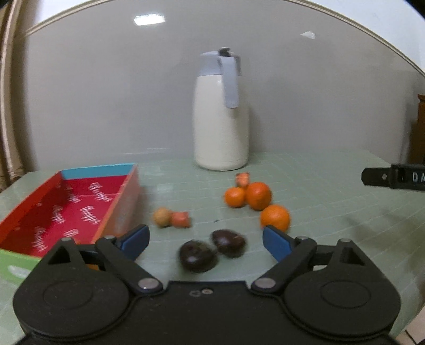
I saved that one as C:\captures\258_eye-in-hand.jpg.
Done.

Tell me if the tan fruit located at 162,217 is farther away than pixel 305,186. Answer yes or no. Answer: No.
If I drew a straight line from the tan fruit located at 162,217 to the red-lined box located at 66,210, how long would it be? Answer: About 20 cm.
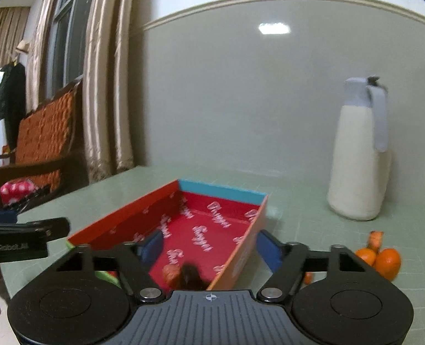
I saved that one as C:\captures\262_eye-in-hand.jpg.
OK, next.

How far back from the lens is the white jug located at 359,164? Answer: The camera is 29 cm from the white jug located at 359,164.
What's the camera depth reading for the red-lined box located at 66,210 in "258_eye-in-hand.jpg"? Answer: I'd say 29 cm.
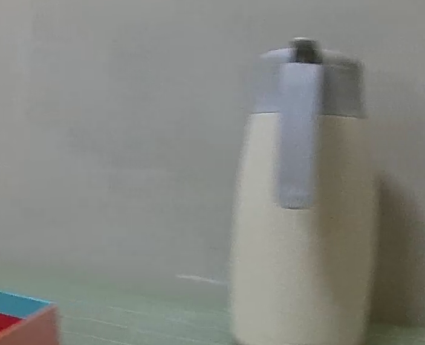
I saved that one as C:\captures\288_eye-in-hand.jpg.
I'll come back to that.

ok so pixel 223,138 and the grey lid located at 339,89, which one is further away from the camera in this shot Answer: That's pixel 223,138.
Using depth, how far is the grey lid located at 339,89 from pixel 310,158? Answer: It comes to 8 cm.
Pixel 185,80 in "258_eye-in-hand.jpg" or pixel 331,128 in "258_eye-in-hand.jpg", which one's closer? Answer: That would be pixel 185,80 in "258_eye-in-hand.jpg".
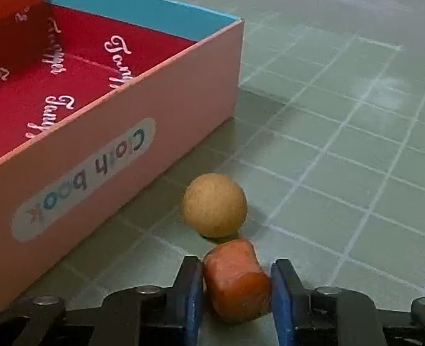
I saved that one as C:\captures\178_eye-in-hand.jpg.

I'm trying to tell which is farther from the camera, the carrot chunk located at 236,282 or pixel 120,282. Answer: Pixel 120,282.
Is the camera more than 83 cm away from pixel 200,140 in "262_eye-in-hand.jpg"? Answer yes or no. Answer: No.
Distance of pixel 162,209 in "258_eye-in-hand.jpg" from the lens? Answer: Estimated at 26 cm.
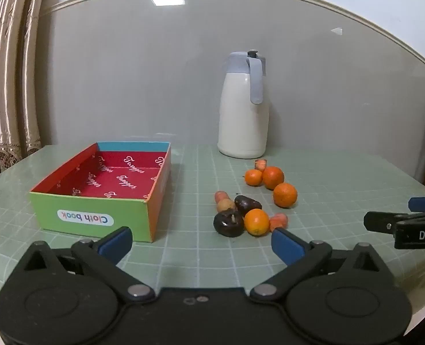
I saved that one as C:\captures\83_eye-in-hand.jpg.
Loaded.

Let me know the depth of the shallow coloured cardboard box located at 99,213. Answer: Around 21 cm.
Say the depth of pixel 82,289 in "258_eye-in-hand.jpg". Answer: 5 cm from the camera.
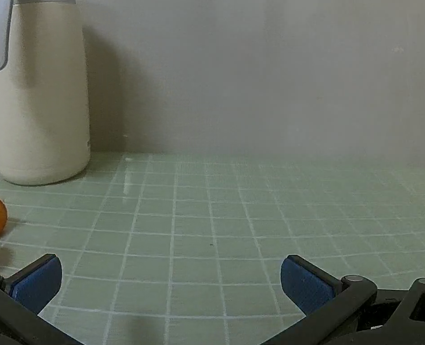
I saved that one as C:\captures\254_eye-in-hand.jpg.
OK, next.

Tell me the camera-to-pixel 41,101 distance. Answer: 32 cm from the camera.
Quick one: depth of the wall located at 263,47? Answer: 46 cm or so.
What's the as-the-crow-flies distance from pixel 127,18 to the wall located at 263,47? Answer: About 20 cm apart.
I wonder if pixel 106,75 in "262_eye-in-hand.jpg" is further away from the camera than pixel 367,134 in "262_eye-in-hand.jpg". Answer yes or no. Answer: Yes.
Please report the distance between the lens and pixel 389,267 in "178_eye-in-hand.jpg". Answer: Somewhere near 18 cm.
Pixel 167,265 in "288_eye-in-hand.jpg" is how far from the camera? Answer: Depth: 56 cm.
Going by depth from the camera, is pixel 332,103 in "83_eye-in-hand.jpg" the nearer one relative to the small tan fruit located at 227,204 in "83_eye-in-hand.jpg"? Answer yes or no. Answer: No.
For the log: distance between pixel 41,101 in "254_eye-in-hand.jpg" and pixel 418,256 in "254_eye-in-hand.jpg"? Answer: Straight line: 42 cm.
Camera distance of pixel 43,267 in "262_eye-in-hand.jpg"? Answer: Its depth is about 20 cm.
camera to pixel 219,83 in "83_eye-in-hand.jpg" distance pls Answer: It's 61 cm away.
